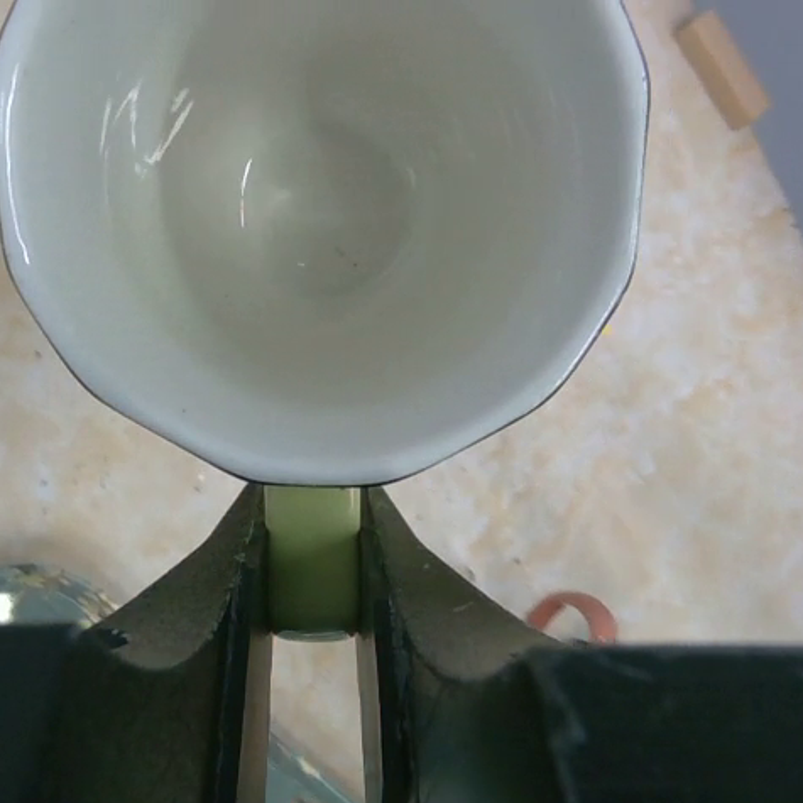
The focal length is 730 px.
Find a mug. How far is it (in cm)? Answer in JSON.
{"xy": [322, 181], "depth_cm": 11.7}
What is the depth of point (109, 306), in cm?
10.0
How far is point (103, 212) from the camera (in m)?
0.102
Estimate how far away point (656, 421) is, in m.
0.435
